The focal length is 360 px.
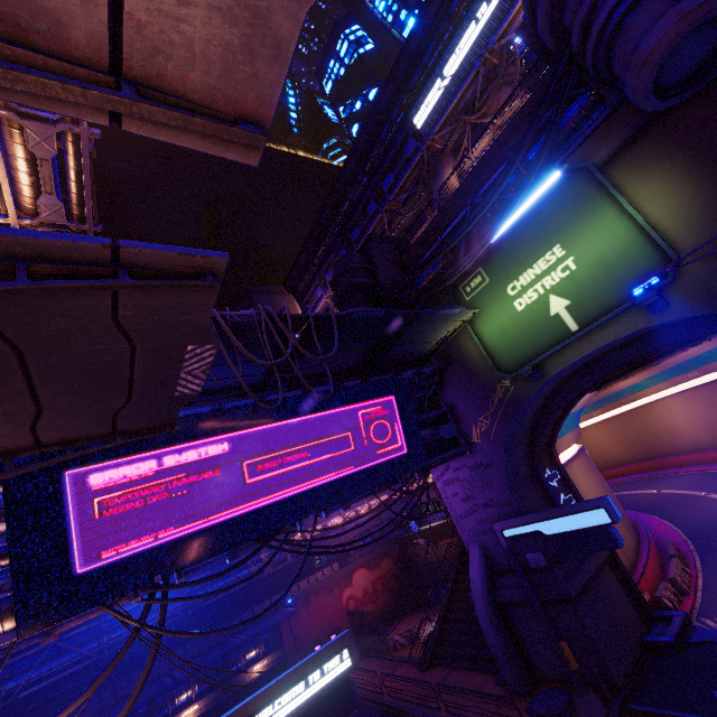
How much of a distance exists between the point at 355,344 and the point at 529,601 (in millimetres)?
14690

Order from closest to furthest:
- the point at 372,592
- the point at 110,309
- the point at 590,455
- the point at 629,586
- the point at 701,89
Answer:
the point at 110,309 < the point at 701,89 < the point at 629,586 < the point at 372,592 < the point at 590,455

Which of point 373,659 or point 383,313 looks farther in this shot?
point 373,659

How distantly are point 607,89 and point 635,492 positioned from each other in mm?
43306

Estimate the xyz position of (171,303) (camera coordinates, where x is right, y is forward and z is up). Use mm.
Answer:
(-1787, 3434, 531)

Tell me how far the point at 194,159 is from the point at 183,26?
75.0 meters

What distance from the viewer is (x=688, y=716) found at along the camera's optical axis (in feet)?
40.4

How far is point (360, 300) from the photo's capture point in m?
22.7

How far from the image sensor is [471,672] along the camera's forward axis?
20.1m

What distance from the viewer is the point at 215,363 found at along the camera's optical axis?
10.9m

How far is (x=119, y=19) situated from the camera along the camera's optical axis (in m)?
1.70

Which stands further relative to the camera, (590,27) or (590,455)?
(590,455)

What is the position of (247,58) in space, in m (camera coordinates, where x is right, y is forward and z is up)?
(-0.62, 1.98, 1.66)

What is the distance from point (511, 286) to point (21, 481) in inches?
703

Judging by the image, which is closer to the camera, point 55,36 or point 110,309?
point 55,36

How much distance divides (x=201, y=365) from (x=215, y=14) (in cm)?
358

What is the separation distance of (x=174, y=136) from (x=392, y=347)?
544 inches

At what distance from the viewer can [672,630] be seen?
1596 centimetres

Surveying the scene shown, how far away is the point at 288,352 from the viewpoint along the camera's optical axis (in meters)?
9.12

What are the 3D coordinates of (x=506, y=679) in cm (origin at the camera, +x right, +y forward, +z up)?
(702, 1695, -1518)

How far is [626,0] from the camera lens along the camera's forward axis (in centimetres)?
1006

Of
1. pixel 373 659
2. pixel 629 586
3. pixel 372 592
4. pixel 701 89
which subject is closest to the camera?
pixel 701 89

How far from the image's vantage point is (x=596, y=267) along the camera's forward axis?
1332 cm
